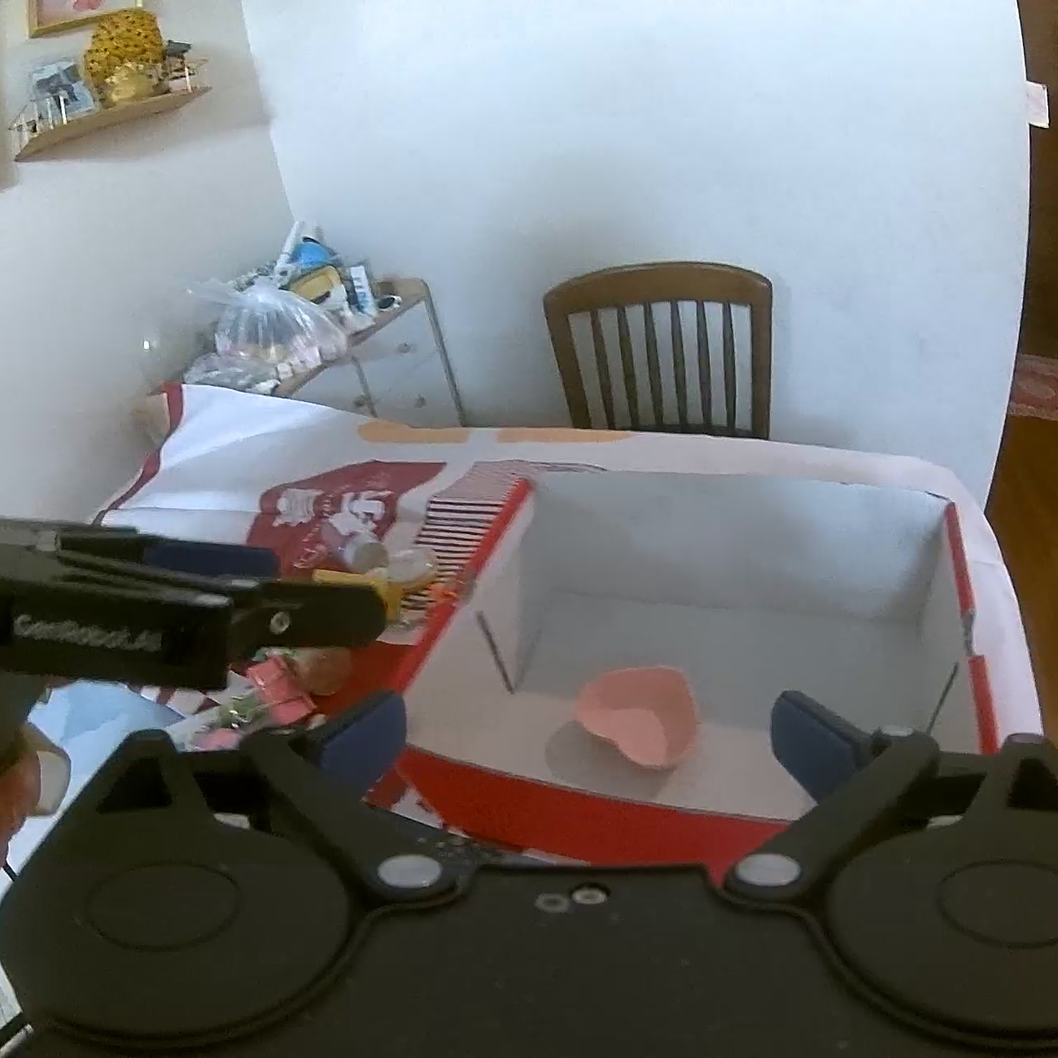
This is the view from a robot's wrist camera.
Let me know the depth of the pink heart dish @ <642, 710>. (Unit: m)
I'd say 0.36 metres.
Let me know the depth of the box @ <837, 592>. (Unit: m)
I'd say 0.39 metres.
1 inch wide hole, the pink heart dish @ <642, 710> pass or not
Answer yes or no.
no
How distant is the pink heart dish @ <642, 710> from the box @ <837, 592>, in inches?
Straight line: 6 inches.
